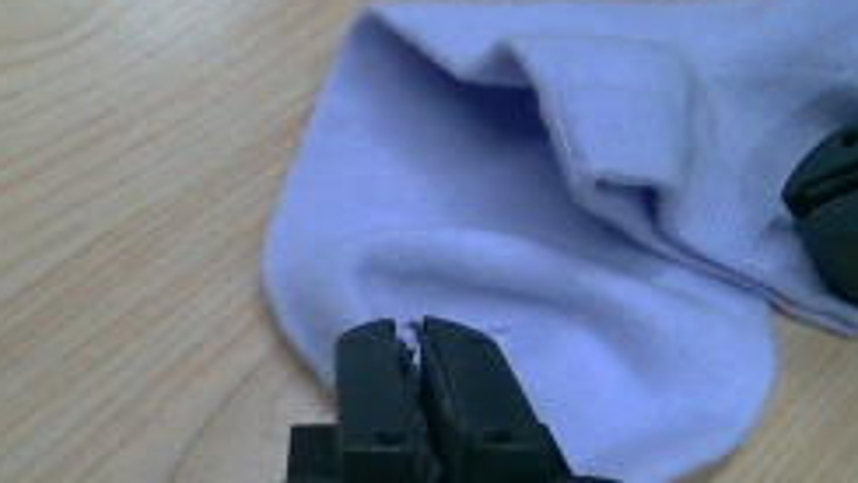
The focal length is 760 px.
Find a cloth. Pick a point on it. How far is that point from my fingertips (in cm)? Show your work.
Where the fingertips would meet: pixel (394, 393), depth ≈ 11.4 cm
Cloth: pixel (632, 225), depth ≈ 12.0 cm
Ahead = object depth - fingertip depth = 12.0 - 11.4 = 0.6 cm
Right of the fingertips ≈ 3.8 cm
Down from the fingertips ≈ -2.6 cm
Total distance = sqrt(ahead^2 + right^2 + down^2) = sqrt(0.6^2 + 3.8^2 + (-2.6)^2) = 4.6 cm
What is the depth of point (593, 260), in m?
0.124
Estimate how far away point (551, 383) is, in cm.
10.3
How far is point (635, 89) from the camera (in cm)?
11.3
